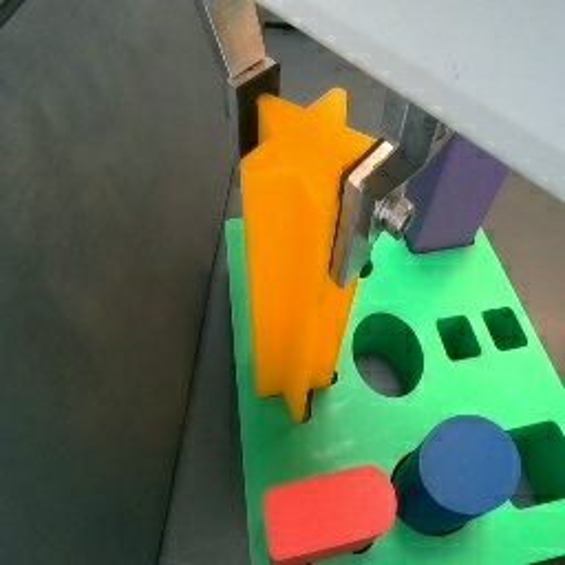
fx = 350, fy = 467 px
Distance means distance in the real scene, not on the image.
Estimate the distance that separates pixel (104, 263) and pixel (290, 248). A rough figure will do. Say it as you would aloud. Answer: Seventeen centimetres
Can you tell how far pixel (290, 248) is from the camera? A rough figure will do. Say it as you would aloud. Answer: Fifteen centimetres
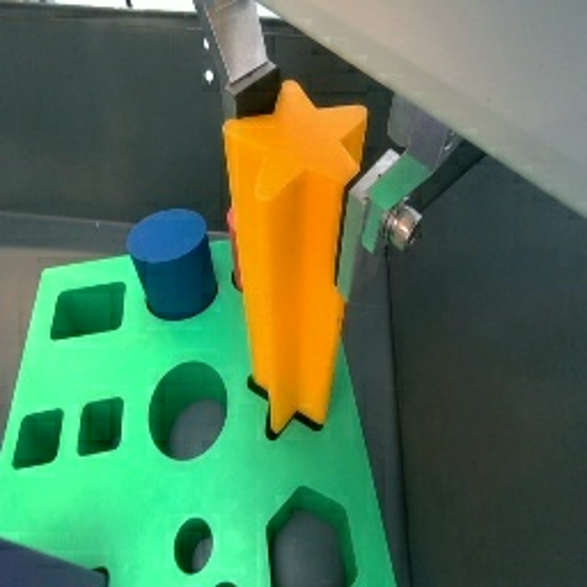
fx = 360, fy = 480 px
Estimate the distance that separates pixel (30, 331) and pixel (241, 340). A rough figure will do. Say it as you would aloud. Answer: Sixteen centimetres
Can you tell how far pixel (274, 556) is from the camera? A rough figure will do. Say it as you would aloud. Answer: Twenty-four centimetres
